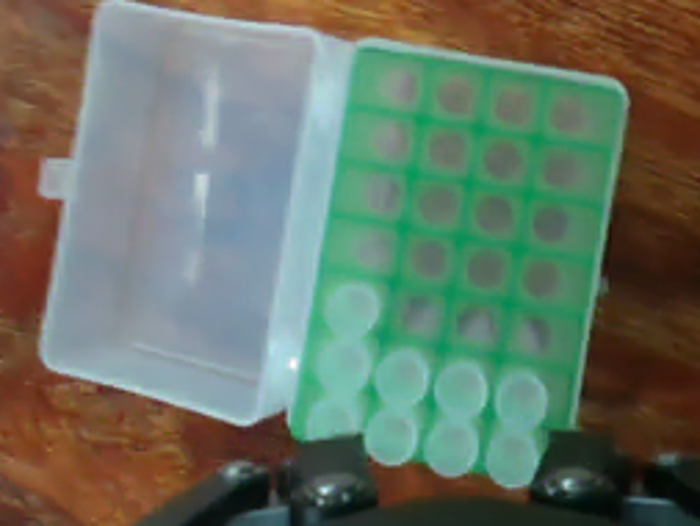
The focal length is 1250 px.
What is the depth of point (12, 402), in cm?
51.8
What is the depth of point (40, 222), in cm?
51.8
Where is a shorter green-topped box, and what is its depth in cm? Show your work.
Location: (330, 245)
Edge pixels: (290, 412), (351, 46)
Apparent size = √((351 − 290)² + (412 − 46)²) = 371 px
Actual size ≈ 11.1 cm
Depth = focal length × actual size ÷ apparent size = 1250 × 11.1 ÷ 371 = 37.4 cm
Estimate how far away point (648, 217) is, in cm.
50.9
